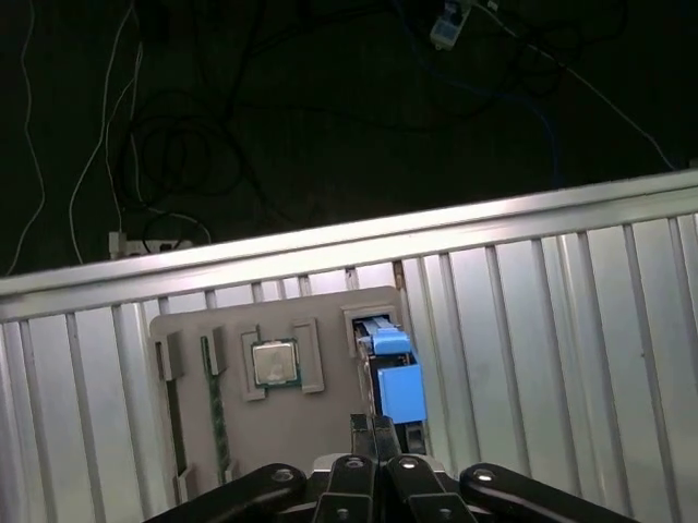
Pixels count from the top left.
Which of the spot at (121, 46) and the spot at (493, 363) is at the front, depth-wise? The spot at (493, 363).
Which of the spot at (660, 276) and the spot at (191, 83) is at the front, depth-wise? The spot at (660, 276).
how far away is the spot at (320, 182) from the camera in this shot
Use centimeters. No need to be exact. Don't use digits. One hundred nineteen centimetres.
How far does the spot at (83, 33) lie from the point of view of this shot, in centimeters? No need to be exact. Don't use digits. One hundred twenty-one centimetres.
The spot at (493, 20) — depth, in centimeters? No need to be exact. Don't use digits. One hundred twenty centimetres.
